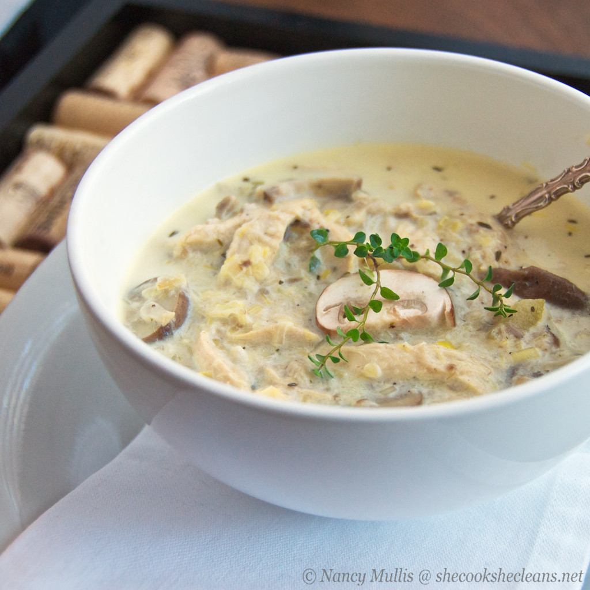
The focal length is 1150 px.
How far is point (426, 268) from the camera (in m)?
0.316
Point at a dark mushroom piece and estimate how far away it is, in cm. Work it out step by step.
Position in the image: (162, 309)
Opposite edges: (139, 336), (185, 283)
Size in the image = √((185 - 139)² + (336 - 283)²) = 70 px
Physical size ≈ 1.9 cm
Distance from the camera = focal length · physical size / size in the image = 1150 · 1.9 / 70 = 31.2 cm
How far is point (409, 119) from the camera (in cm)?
37.1
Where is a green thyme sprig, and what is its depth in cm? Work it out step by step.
Position in the image: (375, 280)
Opposite edges: (310, 269), (513, 284)
Size in the image = √((513 - 310)² + (284 - 269)²) = 204 px
Physical size ≈ 5.4 cm
Distance from the camera = focal length · physical size / size in the image = 1150 · 5.4 / 204 = 30.4 cm
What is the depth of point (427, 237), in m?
0.332
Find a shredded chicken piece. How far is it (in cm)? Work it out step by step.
Position in the image: (421, 364)
Opposite edges: (342, 351), (491, 374)
Size in the image = √((491 - 342)² + (374 - 351)²) = 151 px
Physical size ≈ 3.7 cm
Distance from the camera = focal length · physical size / size in the image = 1150 · 3.7 / 151 = 28.2 cm
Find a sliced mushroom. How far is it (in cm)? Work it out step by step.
Position in the image: (392, 313)
Opposite edges: (316, 304), (451, 301)
Size in the image = √((451 - 316)² + (304 - 301)²) = 135 px
Physical size ≈ 3.6 cm
Distance from the camera = focal length · physical size / size in the image = 1150 · 3.6 / 135 = 30.7 cm
